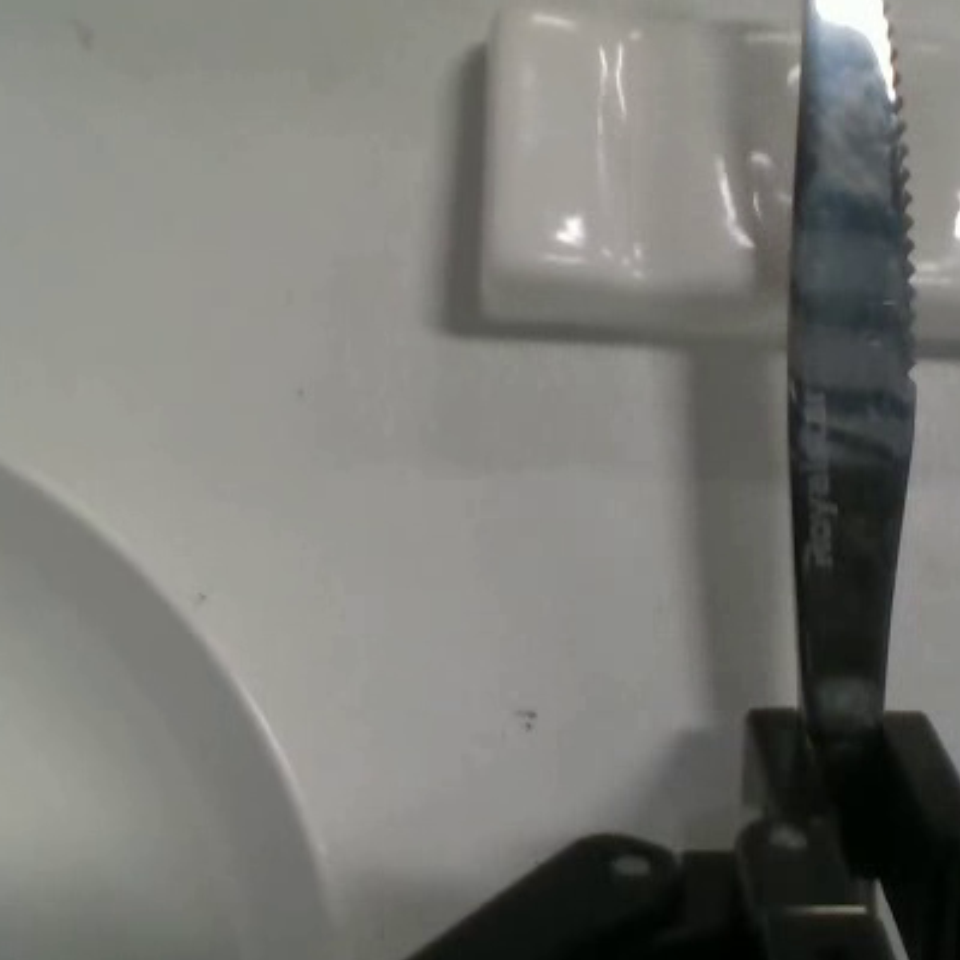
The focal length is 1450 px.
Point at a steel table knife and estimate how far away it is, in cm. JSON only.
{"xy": [850, 387], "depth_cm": 18.6}
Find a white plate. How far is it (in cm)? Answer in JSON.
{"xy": [22, 771], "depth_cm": 19.3}
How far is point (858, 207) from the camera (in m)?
0.189
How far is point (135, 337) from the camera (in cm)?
20.3
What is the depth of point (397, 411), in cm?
20.7
